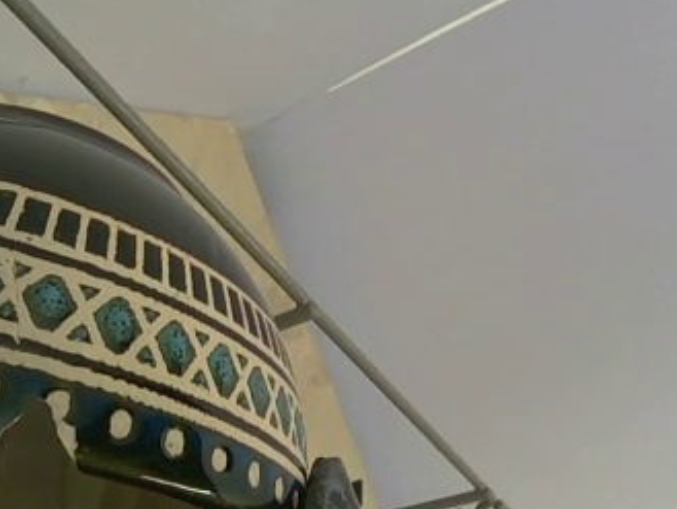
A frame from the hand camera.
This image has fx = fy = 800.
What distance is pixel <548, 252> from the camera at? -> approximately 59 centimeters
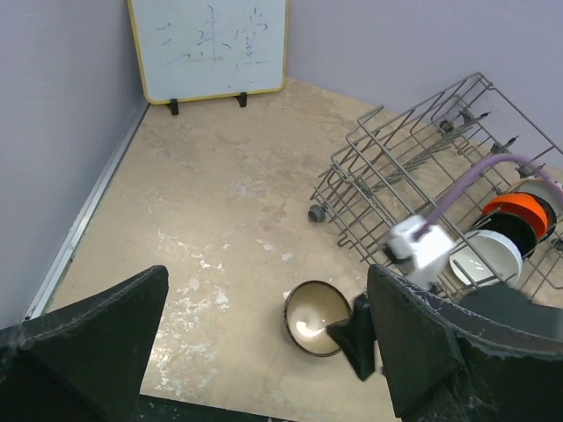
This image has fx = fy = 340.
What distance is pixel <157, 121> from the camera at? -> approximately 66 centimeters
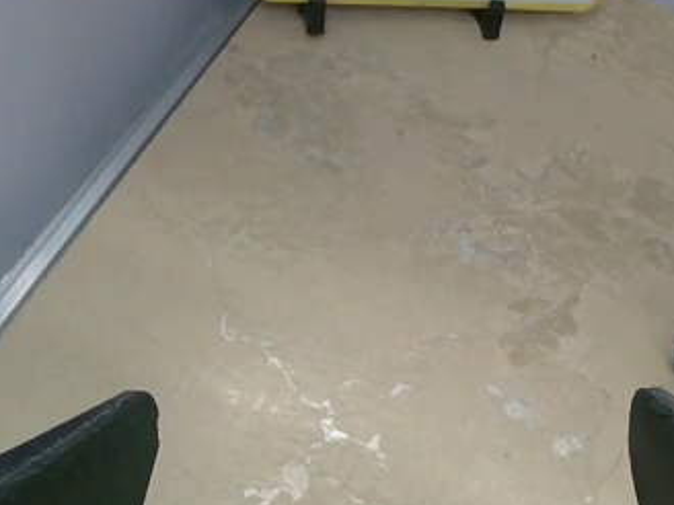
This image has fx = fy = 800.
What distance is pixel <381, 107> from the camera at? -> approximately 60 centimeters
